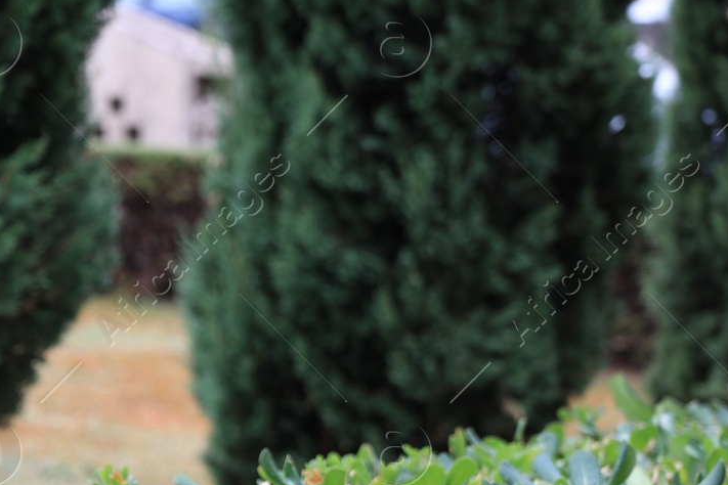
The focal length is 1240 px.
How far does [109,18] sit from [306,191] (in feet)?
5.12

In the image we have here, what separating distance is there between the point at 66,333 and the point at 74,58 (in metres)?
0.91

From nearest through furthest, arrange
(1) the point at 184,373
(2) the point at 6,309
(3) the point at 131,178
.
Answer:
(2) the point at 6,309 < (1) the point at 184,373 < (3) the point at 131,178

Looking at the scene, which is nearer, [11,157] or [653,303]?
[11,157]

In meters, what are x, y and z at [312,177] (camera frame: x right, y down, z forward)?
(-0.23, -0.29, 5.48)

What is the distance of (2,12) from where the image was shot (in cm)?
358

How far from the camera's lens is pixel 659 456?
2755 millimetres

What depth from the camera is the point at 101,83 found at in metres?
17.6

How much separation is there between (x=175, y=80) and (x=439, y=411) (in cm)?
1264

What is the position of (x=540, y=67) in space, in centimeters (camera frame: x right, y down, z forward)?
(75, -76, 553)

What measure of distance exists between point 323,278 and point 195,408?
13.8 ft

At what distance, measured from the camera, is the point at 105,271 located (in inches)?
160

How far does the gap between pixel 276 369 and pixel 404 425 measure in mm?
618

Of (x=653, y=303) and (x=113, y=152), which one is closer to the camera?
(x=653, y=303)

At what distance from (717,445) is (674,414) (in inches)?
23.7

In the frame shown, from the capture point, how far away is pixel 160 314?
13165 mm

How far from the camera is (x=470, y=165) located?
5.41 metres

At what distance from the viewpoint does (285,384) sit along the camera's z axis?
18.4 feet

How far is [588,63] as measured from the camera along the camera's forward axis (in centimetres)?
546

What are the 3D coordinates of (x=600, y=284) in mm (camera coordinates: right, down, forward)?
(1047, 191, 5765)

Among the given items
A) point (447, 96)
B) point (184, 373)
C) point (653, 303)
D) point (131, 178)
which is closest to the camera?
point (447, 96)

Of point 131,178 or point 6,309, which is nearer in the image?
point 6,309

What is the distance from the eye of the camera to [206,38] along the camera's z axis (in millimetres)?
6212
